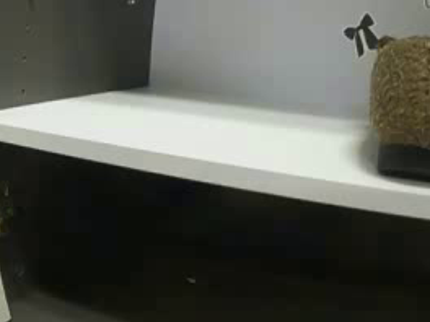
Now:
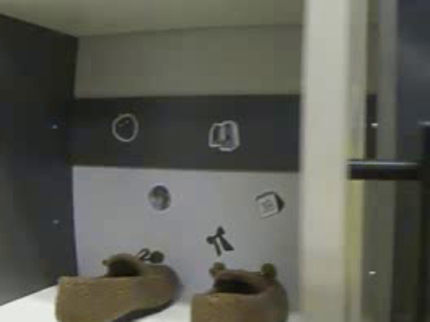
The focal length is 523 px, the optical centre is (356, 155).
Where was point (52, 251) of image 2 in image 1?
[119, 41]
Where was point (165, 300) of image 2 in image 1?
[286, 99]
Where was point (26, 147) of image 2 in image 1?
out of view
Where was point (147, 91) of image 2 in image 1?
out of view
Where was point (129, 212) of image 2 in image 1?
out of view
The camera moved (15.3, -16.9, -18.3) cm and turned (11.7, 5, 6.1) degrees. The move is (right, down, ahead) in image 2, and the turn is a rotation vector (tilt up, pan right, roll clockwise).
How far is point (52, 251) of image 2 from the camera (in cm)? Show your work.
Same point in image 1: (119, 41)
Lens distortion: too large to triangulate
Estimated depth ≈ 69.5 cm
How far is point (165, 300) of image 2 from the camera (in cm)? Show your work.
Same point in image 1: (286, 99)
Lens distortion: too large to triangulate
Estimated depth ≈ 64.9 cm
